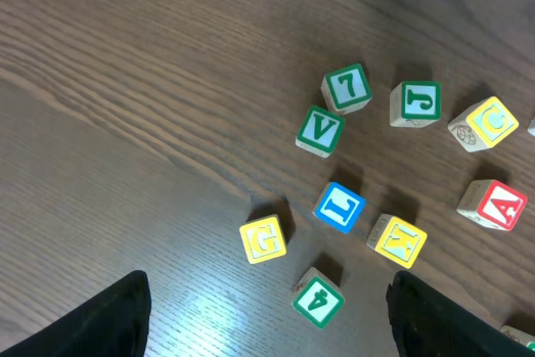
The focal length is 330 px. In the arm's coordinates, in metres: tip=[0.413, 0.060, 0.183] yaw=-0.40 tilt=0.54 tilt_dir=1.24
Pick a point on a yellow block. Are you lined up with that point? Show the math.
Yellow block: pixel (262, 237)
Going straight down, the gripper lands at: (272, 235)
Gap right in the picture ≈ -0.007 m
Gap up in the picture ≈ -0.002 m
Picture right, in the arm's axes = (cos(yaw), sin(yaw)) = (cos(-0.40), sin(-0.40)) = (0.921, -0.389)
Picture up, in the arm's axes = (-sin(yaw), cos(yaw)) = (0.389, 0.921)
Move = gap right · picture right + gap up · picture up = -0.007 · (0.921, -0.389) + (-0.002) · (0.389, 0.921) = (-0.007, 0.001) m
New position = tip + move = (0.413, 0.060) + (-0.007, 0.001) = (0.406, 0.061) m
Distance to move = √((-0.007)² + 0.001²) = 0.007 m
Lined up (within 0.02 m)? 0.007 < 0.02, so yes
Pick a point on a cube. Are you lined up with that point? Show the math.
Cube: pixel (344, 86)
Going straight down, the gripper lands at: (272, 235)
Gap right in the picture ≈ 0.055 m
Gap up in the picture ≈ 0.116 m
Picture right, in the arm's axes = (cos(yaw), sin(yaw)) = (cos(-0.40), sin(-0.40)) = (0.921, -0.389)
Picture up, in the arm's axes = (-sin(yaw), cos(yaw)) = (0.389, 0.921)
Move = gap right · picture right + gap up · picture up = 0.055 · (0.921, -0.389) + 0.116 · (0.389, 0.921) = (0.096, 0.085) m
New position = tip + move = (0.413, 0.060) + (0.096, 0.085) = (0.509, 0.145) m
Distance to move = √(0.096² + 0.085²) = 0.128 m
Lined up (within 0.02 m)? 0.128 ≥ 0.02, so no
